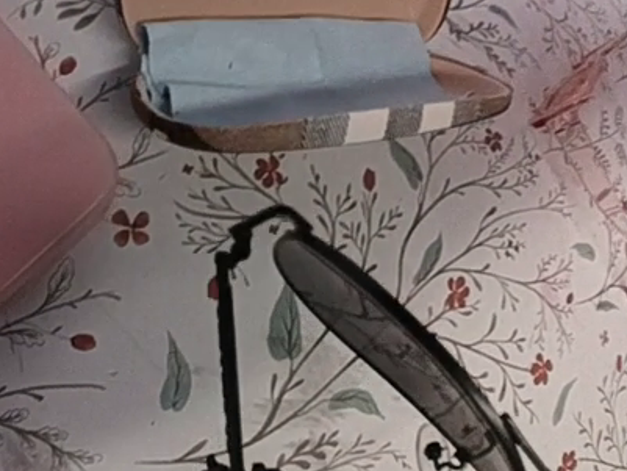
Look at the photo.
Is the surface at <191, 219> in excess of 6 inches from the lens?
yes
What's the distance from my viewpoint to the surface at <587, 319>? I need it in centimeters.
28.8 centimeters
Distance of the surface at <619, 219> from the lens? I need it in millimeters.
327 millimeters
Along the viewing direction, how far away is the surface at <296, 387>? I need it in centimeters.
19.2 centimeters
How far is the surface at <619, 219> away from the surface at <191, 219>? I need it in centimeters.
29.2 centimeters
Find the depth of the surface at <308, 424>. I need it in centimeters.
19.2 centimeters
